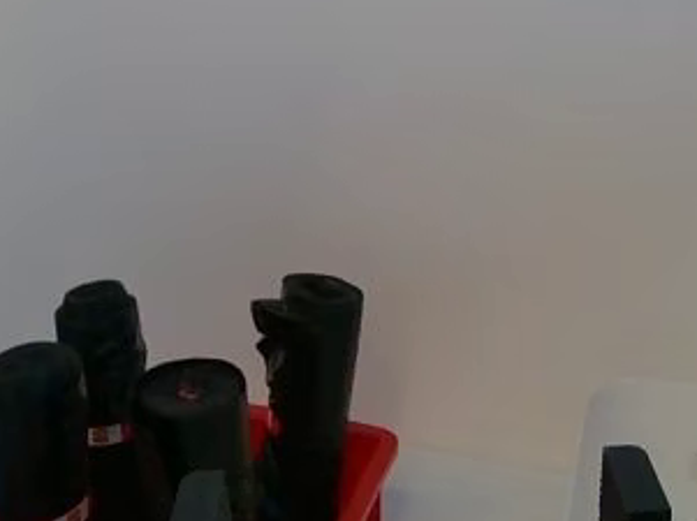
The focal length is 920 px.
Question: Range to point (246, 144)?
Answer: I'd say 23.1 inches.

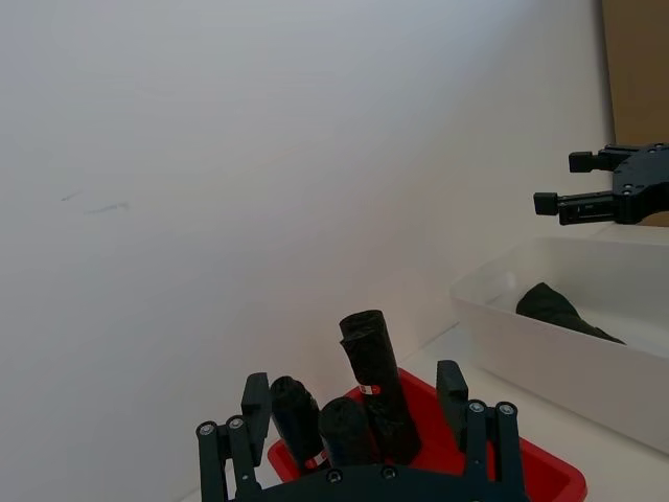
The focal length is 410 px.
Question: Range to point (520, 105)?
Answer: I'd say 26.5 inches.

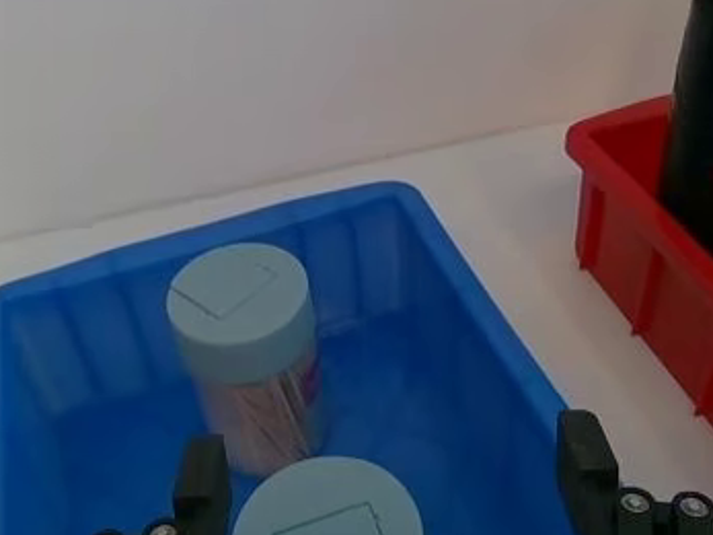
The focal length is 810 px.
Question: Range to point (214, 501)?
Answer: I'd say 6.8 inches.

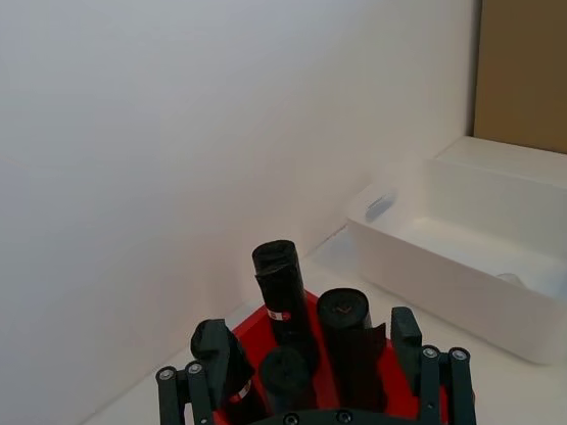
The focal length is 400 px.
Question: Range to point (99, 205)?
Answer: I'd say 16.4 inches.

